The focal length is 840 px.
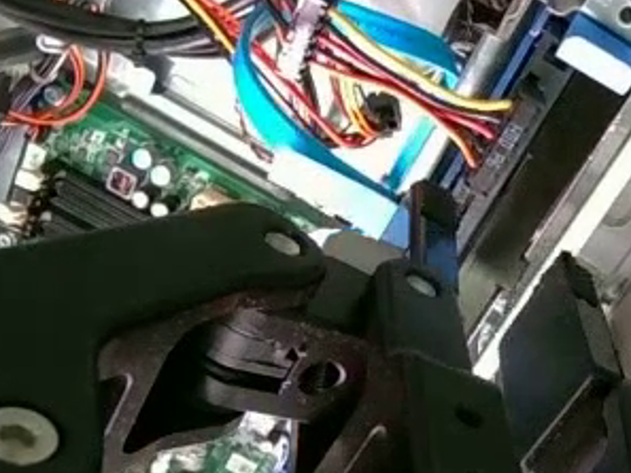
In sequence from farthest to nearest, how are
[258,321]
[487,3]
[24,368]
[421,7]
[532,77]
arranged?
[421,7], [487,3], [532,77], [258,321], [24,368]

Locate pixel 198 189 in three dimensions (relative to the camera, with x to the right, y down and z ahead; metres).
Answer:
(-0.047, -0.018, 0.359)

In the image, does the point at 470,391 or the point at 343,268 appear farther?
the point at 343,268

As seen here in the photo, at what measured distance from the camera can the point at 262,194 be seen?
357 millimetres

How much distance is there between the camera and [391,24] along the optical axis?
0.715ft

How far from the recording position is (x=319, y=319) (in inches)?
4.22

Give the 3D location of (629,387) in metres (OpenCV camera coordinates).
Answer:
(0.047, 0.022, 0.118)

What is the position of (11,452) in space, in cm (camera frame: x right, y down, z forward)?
(-2.4, 1.7, 6.8)

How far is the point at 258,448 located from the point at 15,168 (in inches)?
6.46

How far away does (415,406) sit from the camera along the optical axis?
88 mm

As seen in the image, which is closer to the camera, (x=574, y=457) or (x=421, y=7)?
(x=574, y=457)

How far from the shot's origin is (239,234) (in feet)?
0.358

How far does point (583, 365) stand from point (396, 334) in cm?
3.7

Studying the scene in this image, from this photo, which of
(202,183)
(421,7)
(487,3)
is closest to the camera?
(487,3)

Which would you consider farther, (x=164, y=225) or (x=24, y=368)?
(x=164, y=225)

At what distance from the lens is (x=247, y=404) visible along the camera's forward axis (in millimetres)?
106

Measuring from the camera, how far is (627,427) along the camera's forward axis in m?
0.108

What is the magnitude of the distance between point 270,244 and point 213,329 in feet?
0.047

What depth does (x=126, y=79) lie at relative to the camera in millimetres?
356

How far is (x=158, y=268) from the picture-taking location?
9.6 centimetres

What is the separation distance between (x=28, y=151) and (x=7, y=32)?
6.2 centimetres

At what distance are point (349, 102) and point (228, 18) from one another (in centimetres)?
4.4
